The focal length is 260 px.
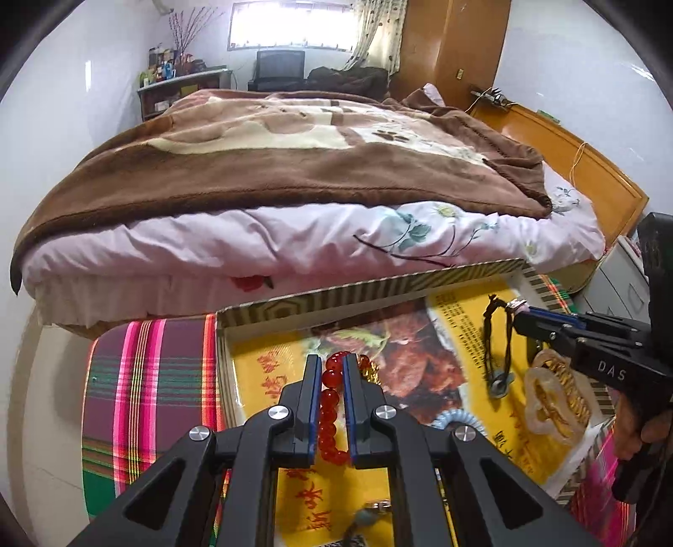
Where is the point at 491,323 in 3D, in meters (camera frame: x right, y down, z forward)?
(0.145, 0.027, 0.204)

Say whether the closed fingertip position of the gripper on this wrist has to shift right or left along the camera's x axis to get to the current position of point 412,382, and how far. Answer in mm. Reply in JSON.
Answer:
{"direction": "right", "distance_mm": 57}

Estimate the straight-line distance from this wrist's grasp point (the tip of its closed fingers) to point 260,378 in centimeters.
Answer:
6.2

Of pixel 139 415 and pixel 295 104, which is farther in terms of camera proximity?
pixel 295 104

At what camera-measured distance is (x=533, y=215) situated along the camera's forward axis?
1.899 ft

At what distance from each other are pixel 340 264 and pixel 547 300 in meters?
0.284

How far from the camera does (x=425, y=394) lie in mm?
166

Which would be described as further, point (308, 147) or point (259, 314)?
point (308, 147)

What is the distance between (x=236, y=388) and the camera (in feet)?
0.508

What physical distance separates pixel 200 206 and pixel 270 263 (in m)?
0.148

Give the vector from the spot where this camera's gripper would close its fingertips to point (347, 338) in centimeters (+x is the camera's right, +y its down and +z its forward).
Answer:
(1.1, -0.2, 6.0)

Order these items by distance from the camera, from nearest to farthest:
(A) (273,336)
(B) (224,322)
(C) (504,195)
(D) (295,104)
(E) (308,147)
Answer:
(B) (224,322), (A) (273,336), (E) (308,147), (C) (504,195), (D) (295,104)

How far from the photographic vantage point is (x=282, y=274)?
37.1 cm

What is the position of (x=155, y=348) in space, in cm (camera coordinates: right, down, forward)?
(-13.8, 4.2, 16.3)

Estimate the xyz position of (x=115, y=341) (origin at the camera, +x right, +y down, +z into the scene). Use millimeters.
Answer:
(-184, 40, 158)

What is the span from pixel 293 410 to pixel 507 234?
0.561m

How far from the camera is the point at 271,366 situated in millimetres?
169

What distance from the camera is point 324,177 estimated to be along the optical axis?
44.6cm

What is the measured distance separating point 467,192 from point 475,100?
1.564 metres

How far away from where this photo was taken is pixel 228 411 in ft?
0.407

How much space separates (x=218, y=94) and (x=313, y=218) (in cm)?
136.6

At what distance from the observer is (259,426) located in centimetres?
6.8

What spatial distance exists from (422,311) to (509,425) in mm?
127

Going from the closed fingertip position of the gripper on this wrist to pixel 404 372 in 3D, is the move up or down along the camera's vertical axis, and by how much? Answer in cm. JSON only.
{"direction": "down", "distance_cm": 2.2}

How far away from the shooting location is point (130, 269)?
11.61 inches

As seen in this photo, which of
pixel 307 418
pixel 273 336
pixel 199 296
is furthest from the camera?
pixel 199 296

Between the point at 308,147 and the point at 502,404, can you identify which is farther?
the point at 308,147
